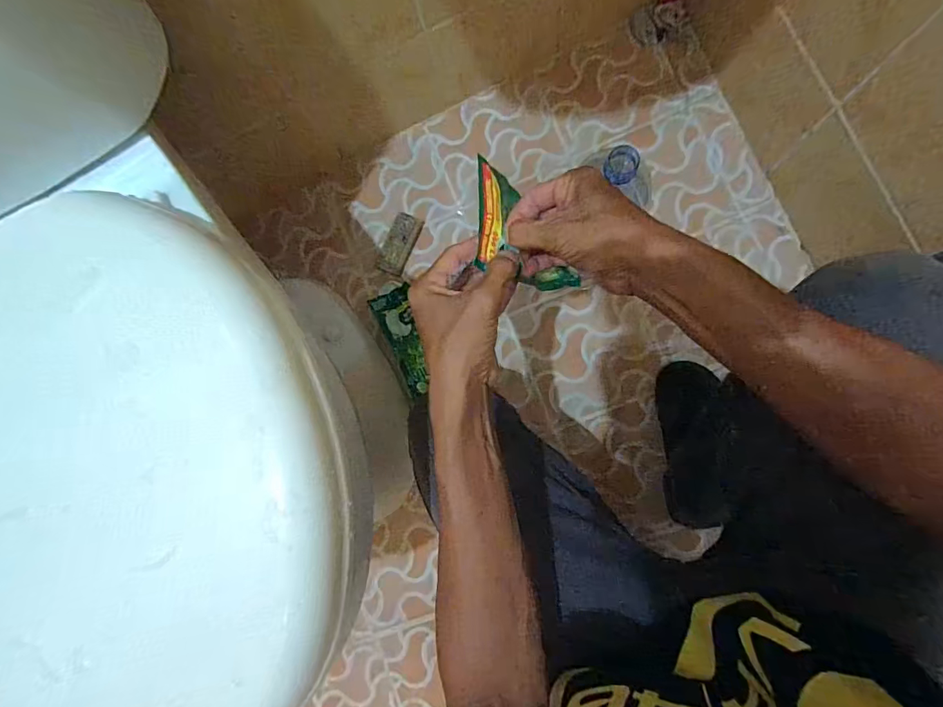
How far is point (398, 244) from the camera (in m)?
0.745
